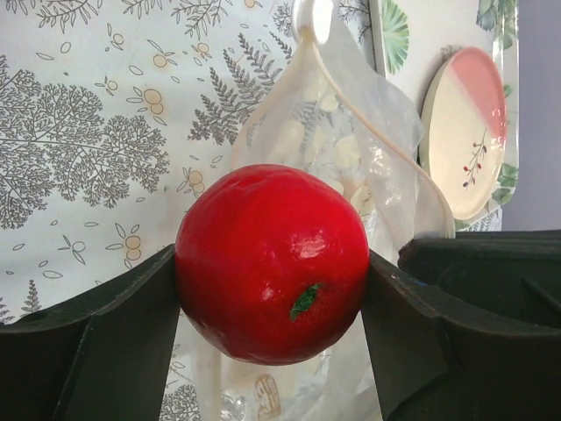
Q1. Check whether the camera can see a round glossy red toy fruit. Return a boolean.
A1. true

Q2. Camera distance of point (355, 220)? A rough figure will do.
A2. Depth: 12 centimeters.

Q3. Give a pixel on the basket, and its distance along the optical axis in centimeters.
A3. I don't see any basket in this image.

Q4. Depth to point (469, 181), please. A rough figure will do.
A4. Its depth is about 45 centimeters.

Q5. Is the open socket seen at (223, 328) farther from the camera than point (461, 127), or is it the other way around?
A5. No open socket in view, so I can't say.

